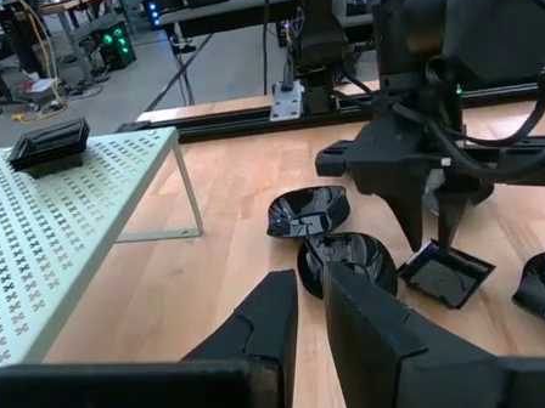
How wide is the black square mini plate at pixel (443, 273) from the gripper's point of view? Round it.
Best guess: 6 centimetres.
